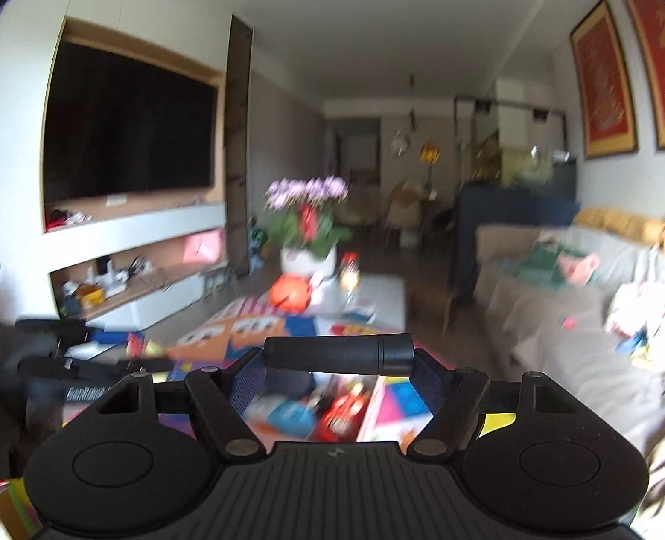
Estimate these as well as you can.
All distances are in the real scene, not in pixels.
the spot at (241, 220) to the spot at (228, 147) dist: 0.70 meters
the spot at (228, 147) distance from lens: 2.62 meters
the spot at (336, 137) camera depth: 5.49 meters
